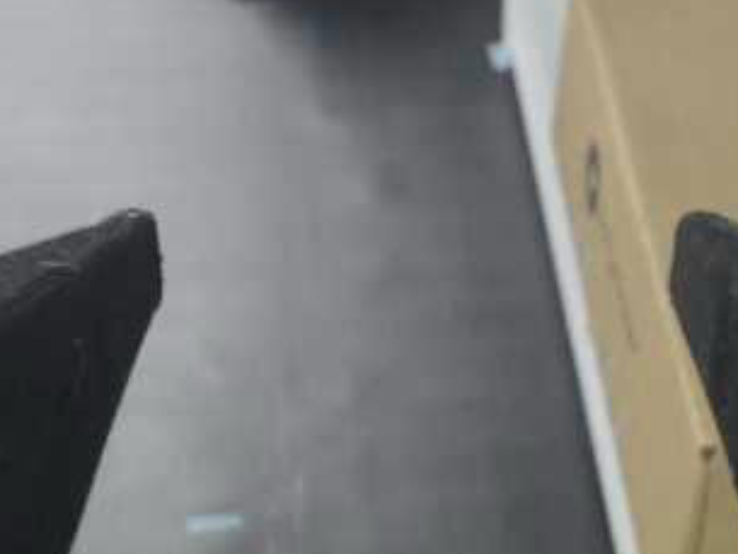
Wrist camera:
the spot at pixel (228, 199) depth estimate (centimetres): 65
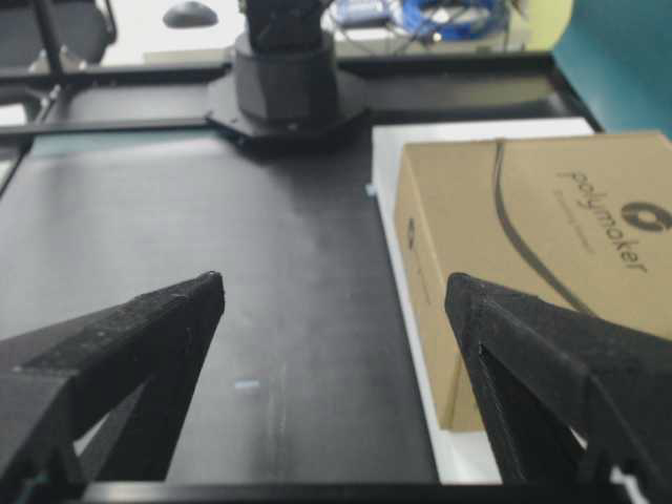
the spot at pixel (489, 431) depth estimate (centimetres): 13
